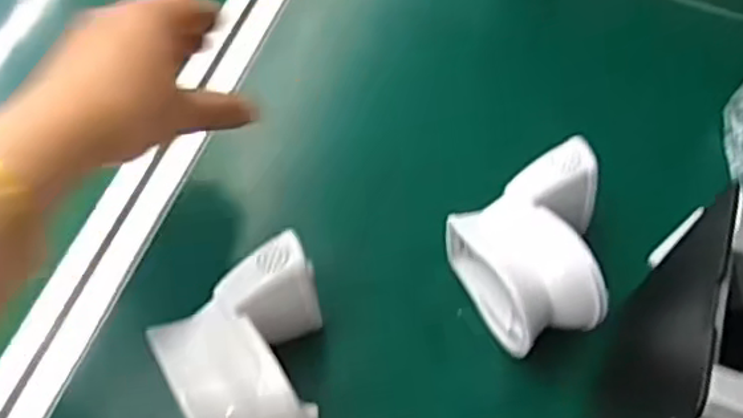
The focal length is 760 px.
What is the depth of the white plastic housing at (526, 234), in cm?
46.1
